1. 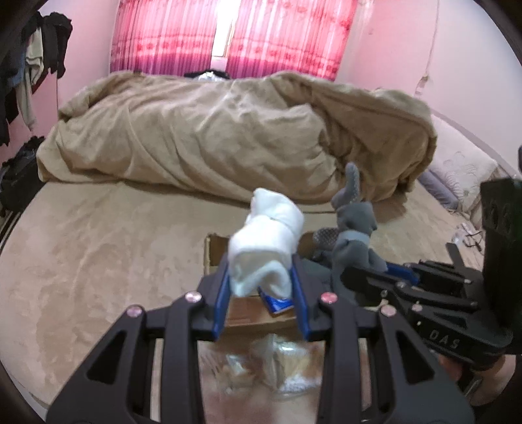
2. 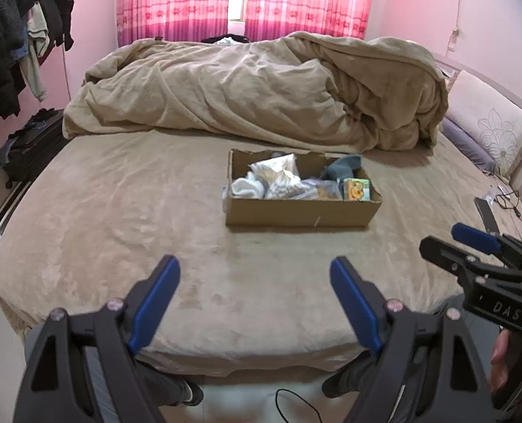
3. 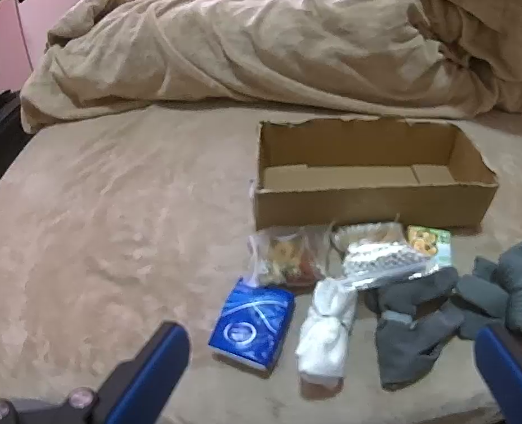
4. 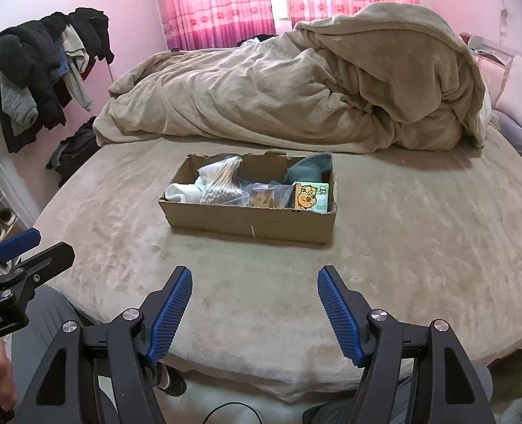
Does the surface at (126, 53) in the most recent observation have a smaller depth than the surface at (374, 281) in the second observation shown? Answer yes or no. no
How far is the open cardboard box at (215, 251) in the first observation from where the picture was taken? 27.6 cm
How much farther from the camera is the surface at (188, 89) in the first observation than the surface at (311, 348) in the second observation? 25.2 cm
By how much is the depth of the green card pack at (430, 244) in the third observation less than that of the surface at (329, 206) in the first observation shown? 19.4 cm
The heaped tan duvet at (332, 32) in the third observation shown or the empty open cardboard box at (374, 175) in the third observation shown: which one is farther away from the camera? the heaped tan duvet
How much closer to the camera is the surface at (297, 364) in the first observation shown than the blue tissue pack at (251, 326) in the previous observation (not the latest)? 8.9 cm
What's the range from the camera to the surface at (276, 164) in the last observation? 38.2 cm
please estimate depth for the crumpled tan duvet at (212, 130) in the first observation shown 38.8 cm
